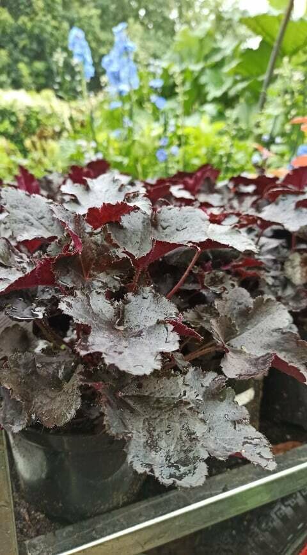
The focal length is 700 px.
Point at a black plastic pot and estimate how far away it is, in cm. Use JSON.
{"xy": [73, 474], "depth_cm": 61.1}
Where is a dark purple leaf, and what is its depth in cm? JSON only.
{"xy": [183, 426], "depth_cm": 53.5}
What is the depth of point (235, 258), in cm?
65.7
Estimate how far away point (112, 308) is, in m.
0.539
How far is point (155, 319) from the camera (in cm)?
53.2
